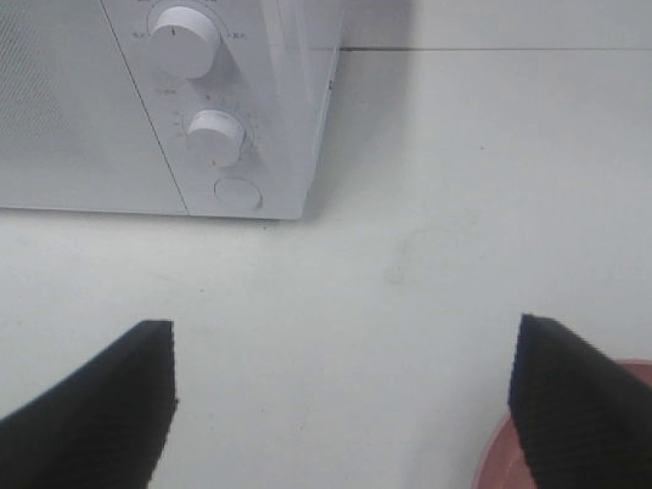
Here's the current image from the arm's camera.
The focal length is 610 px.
Taking depth into account, the point at column 481, row 191 and the point at column 95, row 312 are three hundred fifteen millimetres apart.
The point at column 490, row 60 sits five hundred ninety-six millimetres from the camera.
Measured from the camera, the point at column 481, row 191 is four hundred ninety-six millimetres away.
The point at column 247, row 381 has a depth from the camera of four hundred seventeen millimetres.
As the crow flies, the point at column 495, row 29 to the point at column 247, row 381 is four hundred forty-five millimetres.
